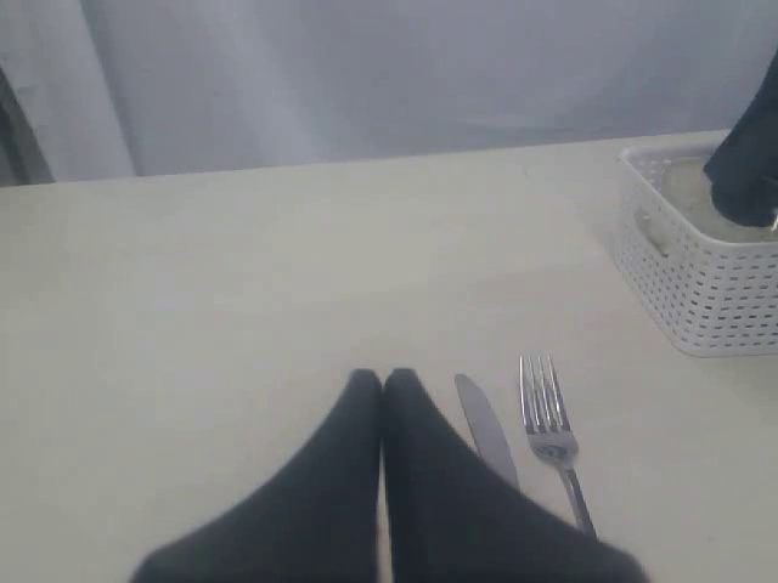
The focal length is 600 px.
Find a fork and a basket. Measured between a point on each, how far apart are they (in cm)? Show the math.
Fork: at (546, 413), depth ≈ 35.8 cm
Basket: at (699, 293), depth ≈ 37.0 cm
Gap in the image plane ≈ 12.0 cm
Depth gap = 37.0 - 35.8 = 1.2 cm
Total distance = sqrt(gap in the image plane^2 + depth gap^2) = sqrt(12.0^2 + 1.2^2) = 12.1 cm
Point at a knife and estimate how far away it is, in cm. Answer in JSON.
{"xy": [486, 431], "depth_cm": 34.7}
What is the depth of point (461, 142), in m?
0.771
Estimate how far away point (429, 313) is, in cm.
44.4
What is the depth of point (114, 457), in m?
0.342
